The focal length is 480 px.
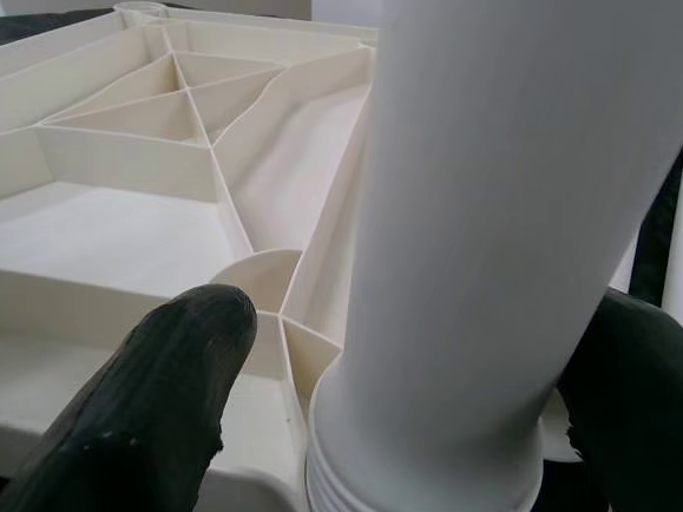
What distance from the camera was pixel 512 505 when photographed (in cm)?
7.7

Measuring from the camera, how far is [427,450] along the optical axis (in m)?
0.073

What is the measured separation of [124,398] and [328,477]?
0.131 feet

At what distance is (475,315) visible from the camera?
5.9cm

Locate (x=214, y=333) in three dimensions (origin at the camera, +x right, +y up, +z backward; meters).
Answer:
(-0.020, -0.012, -0.076)

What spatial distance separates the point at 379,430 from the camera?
0.075 meters

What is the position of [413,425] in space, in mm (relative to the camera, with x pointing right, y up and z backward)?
(11, -25, -71)

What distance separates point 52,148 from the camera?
0.232 metres

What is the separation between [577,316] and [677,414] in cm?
1.7

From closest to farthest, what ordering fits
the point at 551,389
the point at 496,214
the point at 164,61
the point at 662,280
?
the point at 496,214 < the point at 551,389 < the point at 662,280 < the point at 164,61

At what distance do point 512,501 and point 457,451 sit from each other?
15 mm

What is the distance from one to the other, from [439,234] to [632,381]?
0.122 feet

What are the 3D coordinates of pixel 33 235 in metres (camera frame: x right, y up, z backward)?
(-0.125, 0.008, -0.197)

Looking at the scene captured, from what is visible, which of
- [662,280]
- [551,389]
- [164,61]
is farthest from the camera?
[164,61]

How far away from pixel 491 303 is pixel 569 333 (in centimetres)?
1.5

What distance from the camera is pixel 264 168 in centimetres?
25.9

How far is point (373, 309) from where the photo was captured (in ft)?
0.216

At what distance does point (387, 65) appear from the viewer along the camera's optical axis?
5.4cm

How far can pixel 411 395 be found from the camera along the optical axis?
68 millimetres

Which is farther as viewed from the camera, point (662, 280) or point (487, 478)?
point (662, 280)

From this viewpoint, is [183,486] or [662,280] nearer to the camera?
[183,486]

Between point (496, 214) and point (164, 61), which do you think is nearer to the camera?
point (496, 214)

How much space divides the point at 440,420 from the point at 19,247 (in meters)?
0.187
